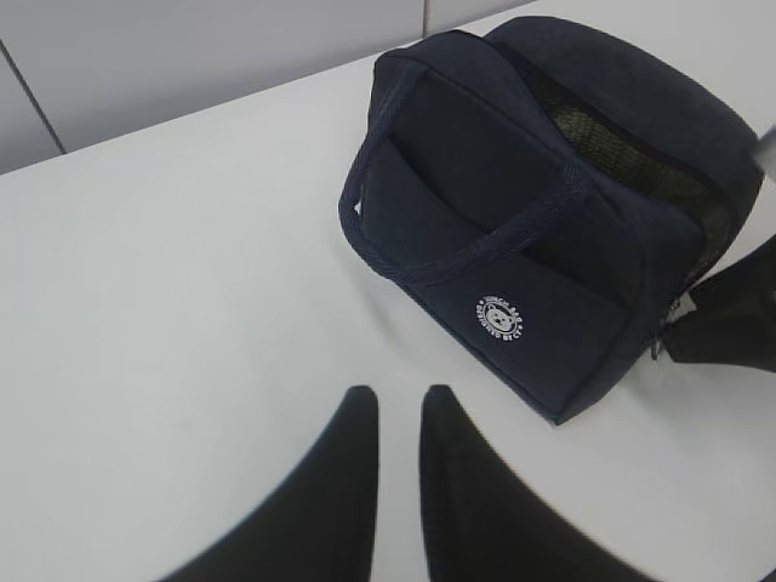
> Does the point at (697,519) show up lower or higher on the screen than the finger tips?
Lower
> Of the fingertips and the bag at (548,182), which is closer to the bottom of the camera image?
The fingertips
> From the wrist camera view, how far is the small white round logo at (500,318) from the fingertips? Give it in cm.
26.8 cm
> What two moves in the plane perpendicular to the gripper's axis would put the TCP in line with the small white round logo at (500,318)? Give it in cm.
Right 6.7 cm and down 9.1 cm
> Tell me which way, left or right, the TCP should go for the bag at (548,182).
Right
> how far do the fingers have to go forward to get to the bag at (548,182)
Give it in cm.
19.0 cm
